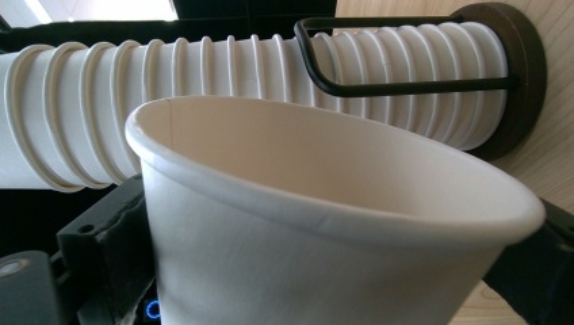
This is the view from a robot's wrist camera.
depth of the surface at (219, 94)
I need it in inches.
It's 6.0in away.
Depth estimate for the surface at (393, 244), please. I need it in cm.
Close to 4.3cm.
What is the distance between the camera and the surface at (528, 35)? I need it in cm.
Estimated at 15.7cm.
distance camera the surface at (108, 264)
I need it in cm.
Maybe 6.1cm.
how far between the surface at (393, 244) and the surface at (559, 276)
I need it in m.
Around 0.047m, point to point.
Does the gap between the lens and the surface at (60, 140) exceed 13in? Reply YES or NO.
NO.
